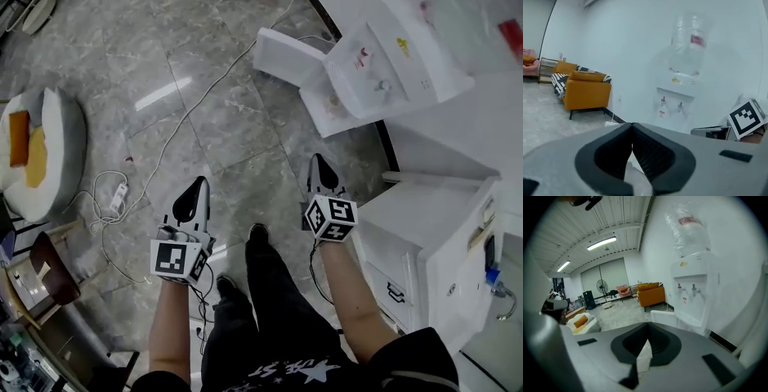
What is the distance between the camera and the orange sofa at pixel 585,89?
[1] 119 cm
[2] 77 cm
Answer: 1
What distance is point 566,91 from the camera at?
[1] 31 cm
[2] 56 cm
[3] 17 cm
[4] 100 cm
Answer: 4
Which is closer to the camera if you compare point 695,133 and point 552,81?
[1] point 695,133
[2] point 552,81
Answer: 1
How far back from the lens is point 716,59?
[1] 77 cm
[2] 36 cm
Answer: 1
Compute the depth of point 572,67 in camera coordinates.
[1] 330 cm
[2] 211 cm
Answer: 2
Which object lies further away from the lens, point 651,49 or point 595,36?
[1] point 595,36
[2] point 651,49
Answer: 1
